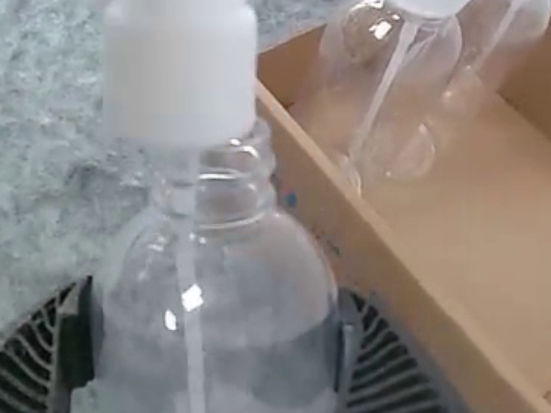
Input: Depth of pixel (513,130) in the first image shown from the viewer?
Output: 0.352 m
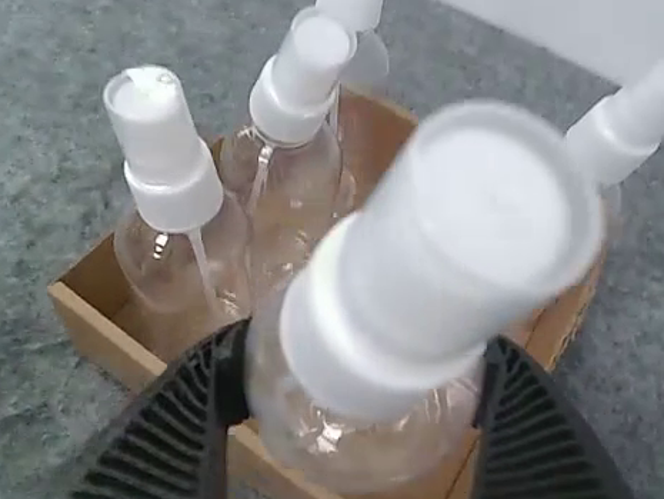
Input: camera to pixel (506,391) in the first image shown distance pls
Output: 0.218 m
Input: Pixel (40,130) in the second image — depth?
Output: 0.331 m
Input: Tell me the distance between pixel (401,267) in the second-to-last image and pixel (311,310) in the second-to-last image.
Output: 0.112 m
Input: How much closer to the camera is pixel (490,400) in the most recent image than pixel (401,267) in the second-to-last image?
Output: 0.122 m
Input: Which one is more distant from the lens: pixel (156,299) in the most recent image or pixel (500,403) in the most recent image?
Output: Pixel (156,299) in the most recent image
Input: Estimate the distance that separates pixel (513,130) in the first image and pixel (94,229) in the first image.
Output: 0.215 m
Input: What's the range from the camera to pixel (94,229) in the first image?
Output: 0.260 m
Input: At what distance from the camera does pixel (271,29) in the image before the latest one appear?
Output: 0.346 m
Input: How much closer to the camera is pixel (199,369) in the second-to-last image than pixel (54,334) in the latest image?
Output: 0.161 m
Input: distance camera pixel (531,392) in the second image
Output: 0.105 m
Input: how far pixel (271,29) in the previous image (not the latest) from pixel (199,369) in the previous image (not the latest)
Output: 0.258 m
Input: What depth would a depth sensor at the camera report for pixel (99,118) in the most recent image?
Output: 0.341 m
